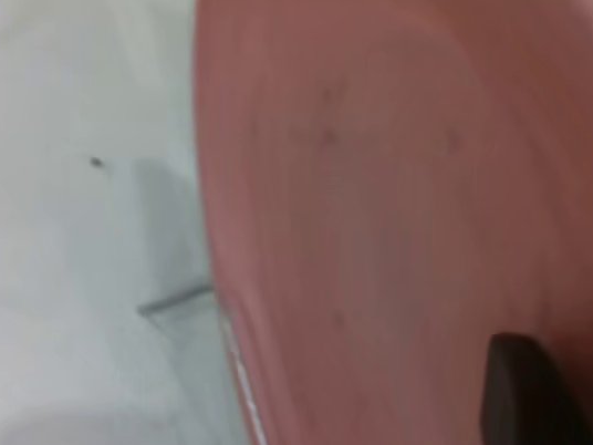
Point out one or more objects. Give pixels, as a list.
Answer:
- plate (397, 199)

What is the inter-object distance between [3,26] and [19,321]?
14.7 cm

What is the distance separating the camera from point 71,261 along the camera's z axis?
319 mm

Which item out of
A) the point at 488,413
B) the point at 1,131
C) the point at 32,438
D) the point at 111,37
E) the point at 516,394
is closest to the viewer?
the point at 516,394

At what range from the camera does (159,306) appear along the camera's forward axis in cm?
32.9

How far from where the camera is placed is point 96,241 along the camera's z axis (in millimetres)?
326

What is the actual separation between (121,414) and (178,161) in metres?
0.13

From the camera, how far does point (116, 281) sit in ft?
1.06

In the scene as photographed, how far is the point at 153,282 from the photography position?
331 millimetres

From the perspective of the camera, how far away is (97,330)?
0.32m

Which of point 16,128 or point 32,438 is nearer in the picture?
point 32,438

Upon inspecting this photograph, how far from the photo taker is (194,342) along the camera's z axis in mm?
331

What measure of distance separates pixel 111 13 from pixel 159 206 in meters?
0.11

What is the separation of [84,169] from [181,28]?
101 mm

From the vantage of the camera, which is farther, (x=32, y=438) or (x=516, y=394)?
(x=32, y=438)

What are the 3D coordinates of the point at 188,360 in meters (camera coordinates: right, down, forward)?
(-0.052, 0.067, 0.328)

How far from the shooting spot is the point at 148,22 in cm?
36.8

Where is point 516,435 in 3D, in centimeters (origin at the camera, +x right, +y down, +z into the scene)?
(3.0, 2.9, 9.2)
